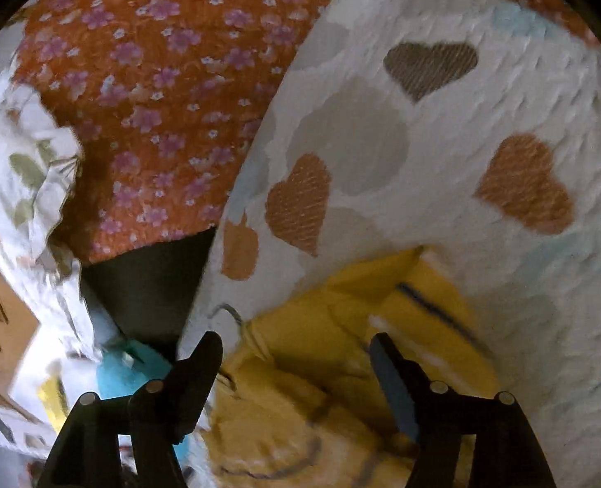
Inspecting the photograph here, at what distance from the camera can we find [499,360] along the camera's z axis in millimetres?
97

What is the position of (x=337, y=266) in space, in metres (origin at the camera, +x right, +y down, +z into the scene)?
(0.028, 0.017, 0.190)

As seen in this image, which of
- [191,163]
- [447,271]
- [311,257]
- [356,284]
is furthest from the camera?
[191,163]

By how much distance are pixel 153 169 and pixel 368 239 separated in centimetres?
27.8

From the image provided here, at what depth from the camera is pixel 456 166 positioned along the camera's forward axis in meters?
0.128

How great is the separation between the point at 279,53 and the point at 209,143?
148mm

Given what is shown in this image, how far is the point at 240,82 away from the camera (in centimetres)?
25.7

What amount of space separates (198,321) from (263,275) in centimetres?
22.9

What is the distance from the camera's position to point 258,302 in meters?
0.264

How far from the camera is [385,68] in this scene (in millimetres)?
165

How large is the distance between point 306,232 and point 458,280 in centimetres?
13.1

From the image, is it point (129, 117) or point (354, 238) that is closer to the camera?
point (354, 238)

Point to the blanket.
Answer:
(506, 128)

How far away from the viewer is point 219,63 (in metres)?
0.229

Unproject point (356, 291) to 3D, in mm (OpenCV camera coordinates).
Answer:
(36, 30, 159)

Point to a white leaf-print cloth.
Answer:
[24, 169]

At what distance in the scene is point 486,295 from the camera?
110mm

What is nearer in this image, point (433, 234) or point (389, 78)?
point (433, 234)

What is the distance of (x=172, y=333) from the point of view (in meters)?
0.512
